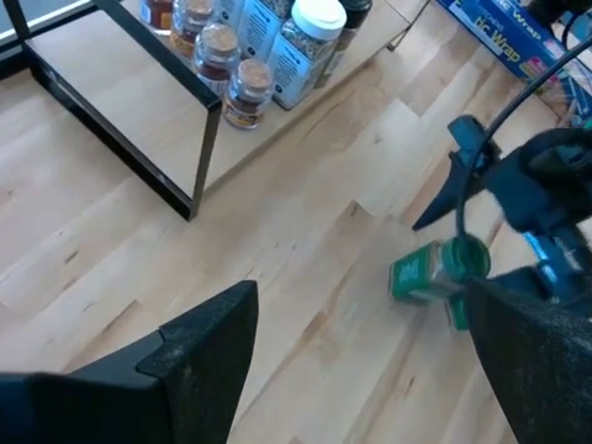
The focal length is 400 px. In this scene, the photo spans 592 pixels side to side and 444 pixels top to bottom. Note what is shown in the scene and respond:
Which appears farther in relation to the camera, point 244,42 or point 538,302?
point 244,42

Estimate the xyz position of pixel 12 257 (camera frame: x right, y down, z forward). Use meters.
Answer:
(-0.227, 0.028, 0.333)

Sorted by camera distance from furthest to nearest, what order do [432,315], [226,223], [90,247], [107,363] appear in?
[432,315] > [226,223] > [90,247] > [107,363]

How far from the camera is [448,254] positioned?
0.330 m

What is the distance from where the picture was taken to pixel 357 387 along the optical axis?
0.378 m

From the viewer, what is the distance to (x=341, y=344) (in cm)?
38.9

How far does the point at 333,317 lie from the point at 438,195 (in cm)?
15.6

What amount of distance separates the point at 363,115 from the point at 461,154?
0.666 ft

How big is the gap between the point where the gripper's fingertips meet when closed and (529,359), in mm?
45

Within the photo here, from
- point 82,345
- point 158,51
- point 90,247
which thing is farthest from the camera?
point 90,247

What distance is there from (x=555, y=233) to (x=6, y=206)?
431mm

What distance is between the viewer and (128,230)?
0.369 m

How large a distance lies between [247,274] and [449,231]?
26.1 centimetres

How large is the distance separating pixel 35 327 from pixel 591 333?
364 mm

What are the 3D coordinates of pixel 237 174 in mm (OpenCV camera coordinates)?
(-60, -50, 423)

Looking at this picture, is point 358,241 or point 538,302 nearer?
point 538,302

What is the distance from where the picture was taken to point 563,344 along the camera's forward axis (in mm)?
65

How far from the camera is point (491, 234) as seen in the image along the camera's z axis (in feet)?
1.667

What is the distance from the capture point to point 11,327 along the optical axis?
12.41 inches

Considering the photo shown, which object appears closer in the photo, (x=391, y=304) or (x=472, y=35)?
(x=391, y=304)

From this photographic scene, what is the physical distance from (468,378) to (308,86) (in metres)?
0.350

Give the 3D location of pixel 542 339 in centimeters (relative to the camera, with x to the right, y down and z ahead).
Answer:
(4.5, 2.2, 7.0)

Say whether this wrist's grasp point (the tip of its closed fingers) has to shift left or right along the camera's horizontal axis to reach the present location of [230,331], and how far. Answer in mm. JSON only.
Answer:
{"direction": "left", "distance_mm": 31}

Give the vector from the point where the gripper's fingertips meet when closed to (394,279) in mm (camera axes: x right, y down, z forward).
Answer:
(87, 41, 310)

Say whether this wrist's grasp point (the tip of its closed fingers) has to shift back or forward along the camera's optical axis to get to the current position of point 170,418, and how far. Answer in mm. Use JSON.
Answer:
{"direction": "back", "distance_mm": 48}

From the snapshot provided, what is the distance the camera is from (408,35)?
60.7cm

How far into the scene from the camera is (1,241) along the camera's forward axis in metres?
0.335
